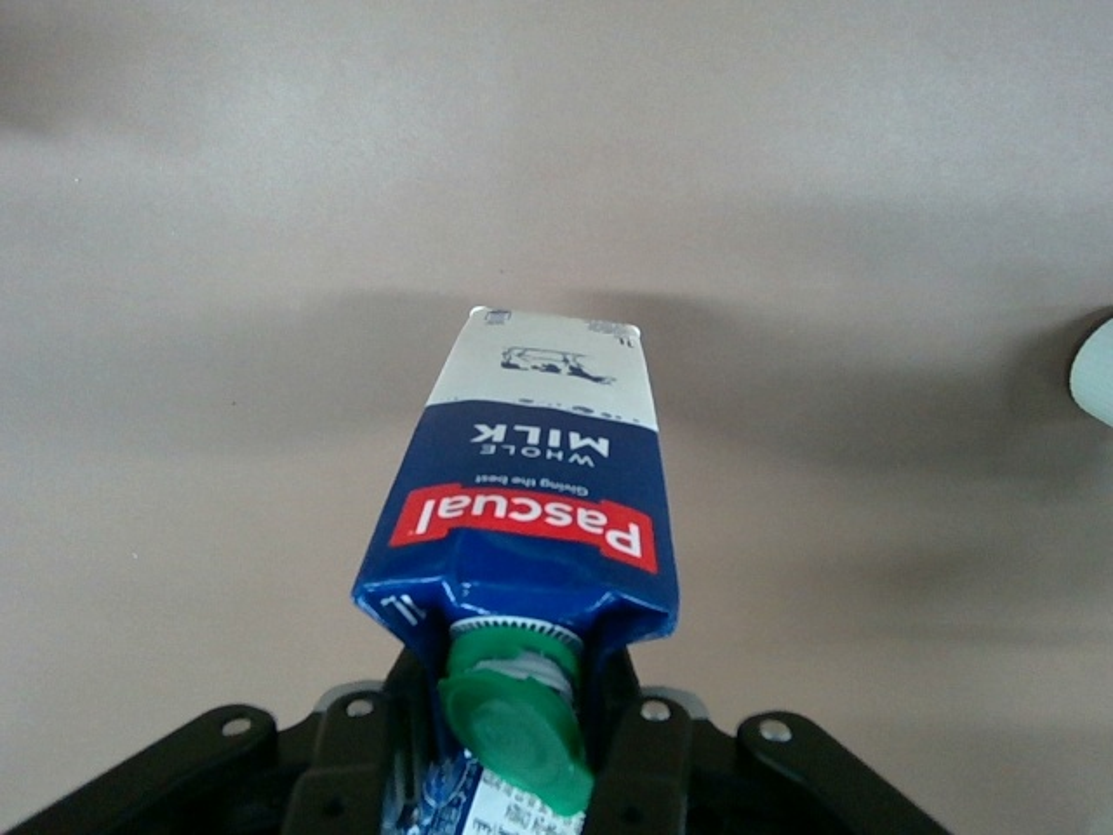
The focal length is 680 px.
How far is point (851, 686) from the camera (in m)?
0.54
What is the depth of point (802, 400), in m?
0.46
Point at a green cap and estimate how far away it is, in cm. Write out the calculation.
Location: (519, 729)
Edge pixels: (454, 730), (575, 715)
Size in pixels = sqrt((575 - 454)**2 + (730 - 715)**2) = 122 px
Actual size ~ 2.4 cm
Distance from the camera = focal length * actual size / size in pixels = 680 * 2.4 / 122 = 13.4 cm
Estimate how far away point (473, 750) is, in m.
0.13
